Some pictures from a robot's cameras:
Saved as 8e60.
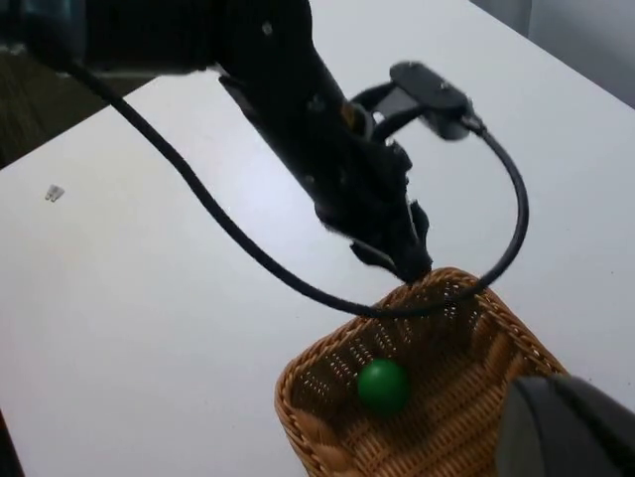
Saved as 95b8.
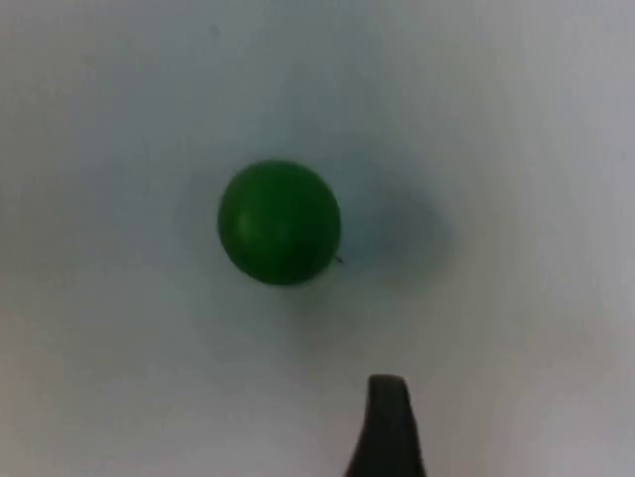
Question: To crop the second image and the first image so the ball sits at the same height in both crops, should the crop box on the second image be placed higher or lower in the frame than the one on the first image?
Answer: Higher

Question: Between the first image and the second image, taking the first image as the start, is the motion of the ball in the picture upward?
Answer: Yes

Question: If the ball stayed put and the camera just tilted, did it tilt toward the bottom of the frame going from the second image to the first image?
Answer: No

